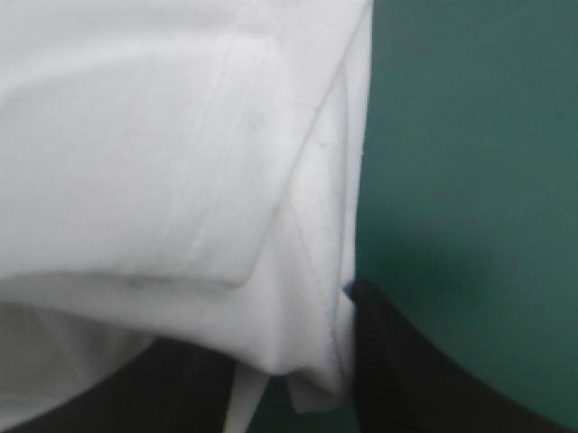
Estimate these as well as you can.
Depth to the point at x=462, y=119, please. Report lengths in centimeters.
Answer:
11 cm
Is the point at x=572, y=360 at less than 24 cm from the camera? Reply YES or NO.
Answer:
YES
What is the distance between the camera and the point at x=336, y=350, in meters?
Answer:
0.11 m
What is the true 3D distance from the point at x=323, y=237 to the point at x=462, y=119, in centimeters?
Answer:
4 cm
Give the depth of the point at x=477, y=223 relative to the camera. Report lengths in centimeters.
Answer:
11 cm
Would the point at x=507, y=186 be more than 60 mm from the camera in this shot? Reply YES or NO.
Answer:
YES
